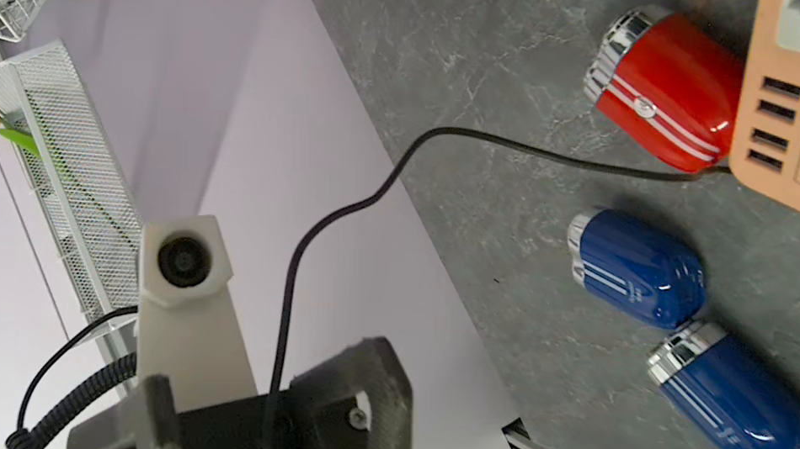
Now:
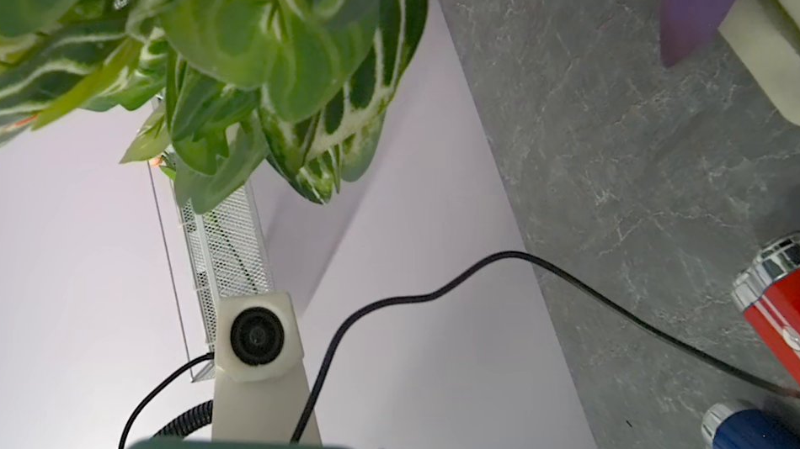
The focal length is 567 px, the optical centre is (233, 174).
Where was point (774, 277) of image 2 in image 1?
[621, 53]
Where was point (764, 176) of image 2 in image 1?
out of view
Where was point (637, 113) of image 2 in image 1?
out of view
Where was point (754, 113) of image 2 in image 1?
out of view
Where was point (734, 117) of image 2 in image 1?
out of view
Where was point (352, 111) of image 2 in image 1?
out of view
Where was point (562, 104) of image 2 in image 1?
out of view
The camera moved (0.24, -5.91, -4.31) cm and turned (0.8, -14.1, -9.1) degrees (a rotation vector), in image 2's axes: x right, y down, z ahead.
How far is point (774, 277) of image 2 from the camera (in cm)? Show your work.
Same point in image 1: (621, 53)
Lens distortion: small, but non-square pixels can throw off triangulation
Depth by eye ≈ 25.4 cm
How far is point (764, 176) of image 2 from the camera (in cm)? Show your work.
Same point in image 1: out of view, so can't triangulate
Depth by eye ≈ 28.4 cm
